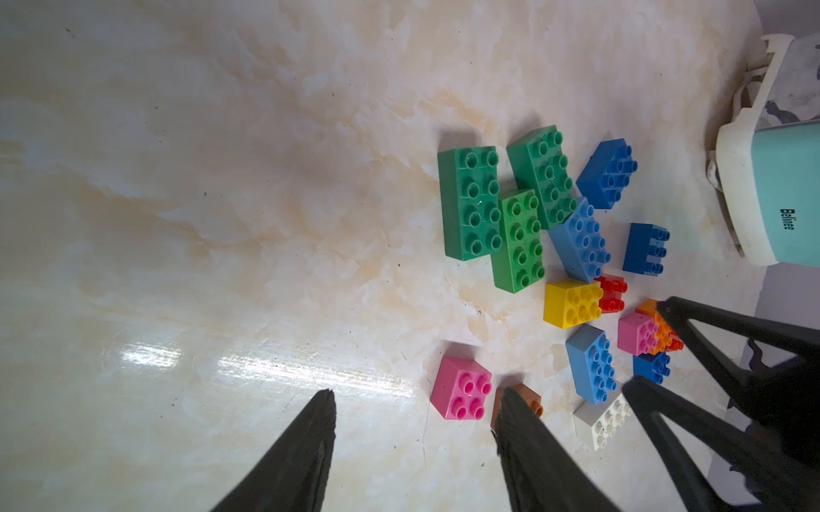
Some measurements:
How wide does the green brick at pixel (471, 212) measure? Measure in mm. 35 millimeters
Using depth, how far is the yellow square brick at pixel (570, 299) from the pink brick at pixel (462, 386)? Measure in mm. 114 millimeters
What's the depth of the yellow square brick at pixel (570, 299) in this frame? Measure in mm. 228 millimeters
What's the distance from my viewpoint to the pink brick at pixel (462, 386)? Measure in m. 0.18 meters
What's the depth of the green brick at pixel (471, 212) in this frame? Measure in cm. 17 centimeters
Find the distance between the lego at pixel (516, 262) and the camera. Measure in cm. 19 centimeters
